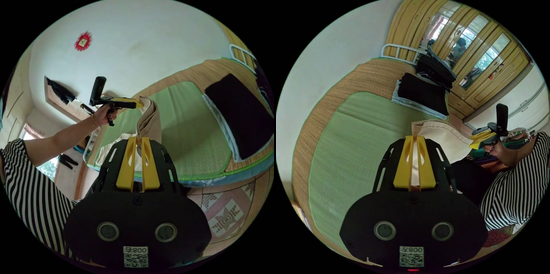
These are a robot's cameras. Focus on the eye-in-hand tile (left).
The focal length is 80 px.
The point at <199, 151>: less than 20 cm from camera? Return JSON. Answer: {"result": false}
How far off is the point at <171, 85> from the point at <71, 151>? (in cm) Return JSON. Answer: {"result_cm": 466.3}
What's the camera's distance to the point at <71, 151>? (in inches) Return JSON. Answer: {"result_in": 126.8}
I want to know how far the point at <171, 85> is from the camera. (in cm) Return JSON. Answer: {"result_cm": 81.3}
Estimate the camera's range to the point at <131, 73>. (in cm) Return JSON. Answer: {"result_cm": 99.8}
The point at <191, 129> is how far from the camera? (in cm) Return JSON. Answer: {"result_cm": 46.2}
